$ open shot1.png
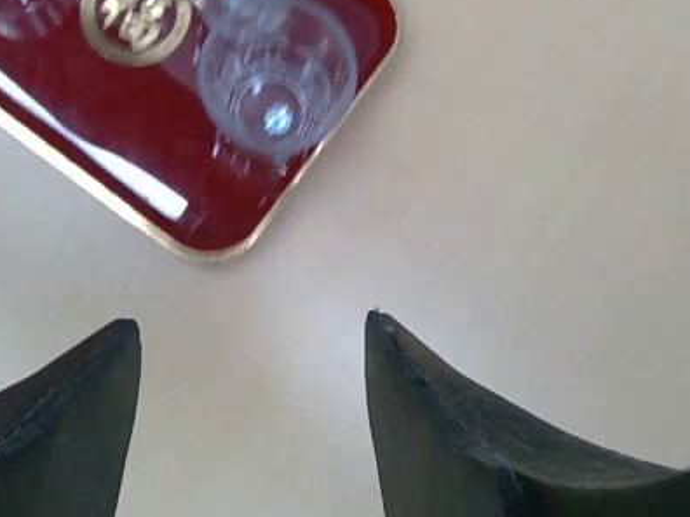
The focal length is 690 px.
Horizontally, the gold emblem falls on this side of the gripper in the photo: left
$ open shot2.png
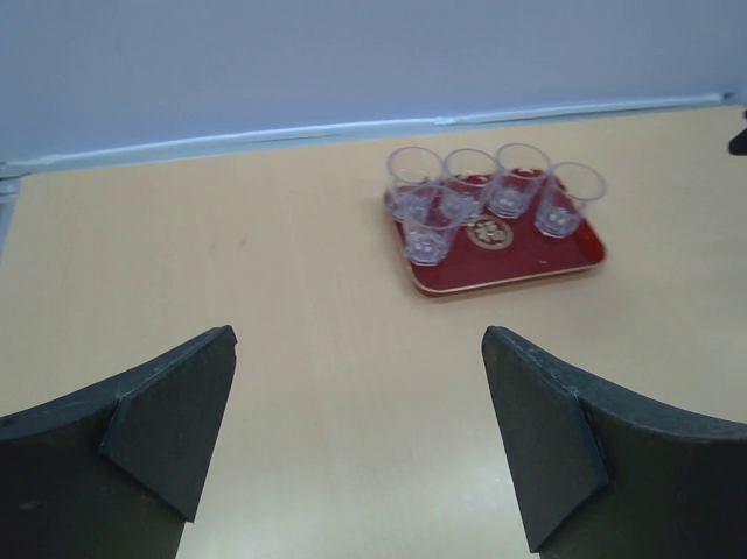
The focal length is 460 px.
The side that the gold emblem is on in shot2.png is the right.
